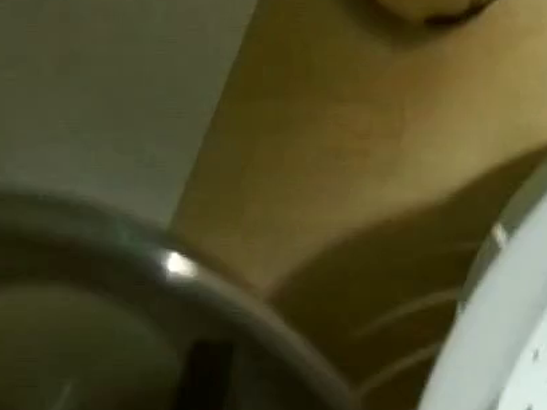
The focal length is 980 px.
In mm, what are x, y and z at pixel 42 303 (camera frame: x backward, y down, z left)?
(-349, 35, 81)

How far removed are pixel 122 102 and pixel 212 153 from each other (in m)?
0.036

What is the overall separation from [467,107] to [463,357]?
15.5cm

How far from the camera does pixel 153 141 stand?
1.170 ft

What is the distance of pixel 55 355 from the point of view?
0.355 metres

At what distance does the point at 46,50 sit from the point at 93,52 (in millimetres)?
16

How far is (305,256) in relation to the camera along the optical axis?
371 mm

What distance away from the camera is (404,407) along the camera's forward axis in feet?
1.272

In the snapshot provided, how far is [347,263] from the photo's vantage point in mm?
372

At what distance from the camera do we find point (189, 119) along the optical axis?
0.355 m

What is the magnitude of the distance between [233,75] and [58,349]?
0.116 m

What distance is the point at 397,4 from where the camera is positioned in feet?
1.147

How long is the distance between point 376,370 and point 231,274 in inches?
2.80

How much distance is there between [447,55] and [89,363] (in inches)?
6.69

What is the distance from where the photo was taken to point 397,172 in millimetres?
364

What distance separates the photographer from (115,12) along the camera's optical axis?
1.134 feet

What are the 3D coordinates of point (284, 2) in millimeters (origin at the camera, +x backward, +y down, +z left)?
(-348, -70, -4)

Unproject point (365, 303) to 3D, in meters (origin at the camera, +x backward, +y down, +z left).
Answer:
(-0.376, 0.038, -0.036)
